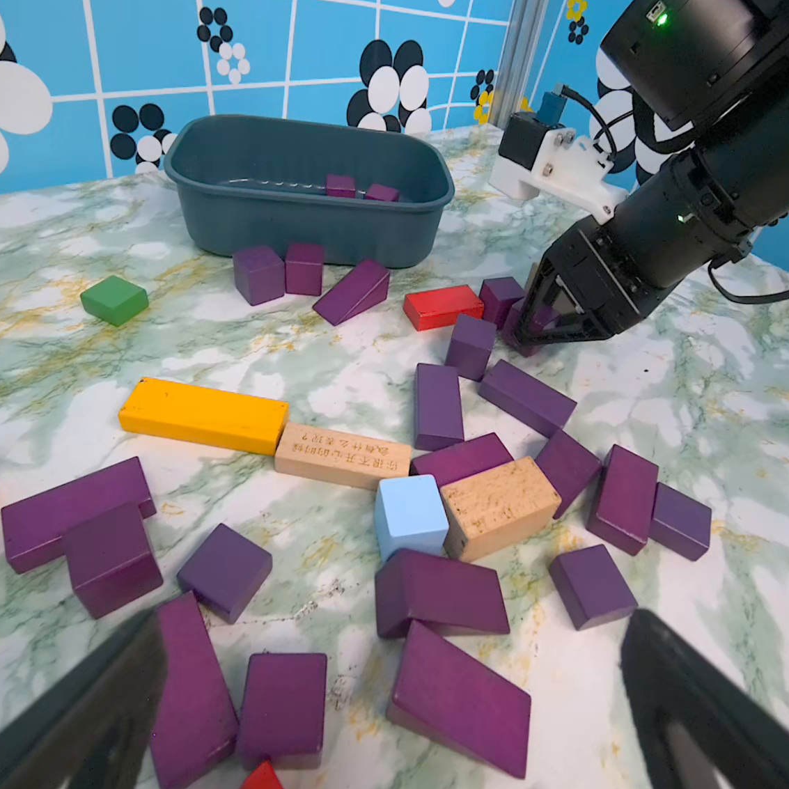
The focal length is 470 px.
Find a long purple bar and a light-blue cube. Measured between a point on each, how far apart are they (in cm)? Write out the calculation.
Long purple bar: at (433, 590), depth ≈ 21.5 cm
Light-blue cube: at (410, 509), depth ≈ 23.0 cm
Difference across the image ≈ 3.2 cm
Depth difference = 23.0 - 21.5 = 1.5 cm
Total distance = √(difference across the image² + depth difference²) = √(3.2² + 1.5²) = 3.5 cm
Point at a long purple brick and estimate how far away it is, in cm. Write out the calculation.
Position in the image: (623, 506)
Edges: (598, 491), (653, 509)
Size in pixels = √((653 - 598)² + (509 - 491)²) = 58 px
True size ≈ 3.2 cm
Distance from the camera = focal length · true size / size in pixels = 470 · 3.2 / 58 = 25.9 cm
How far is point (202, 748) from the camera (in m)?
0.17
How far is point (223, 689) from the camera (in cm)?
18.2
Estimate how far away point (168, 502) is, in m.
0.25
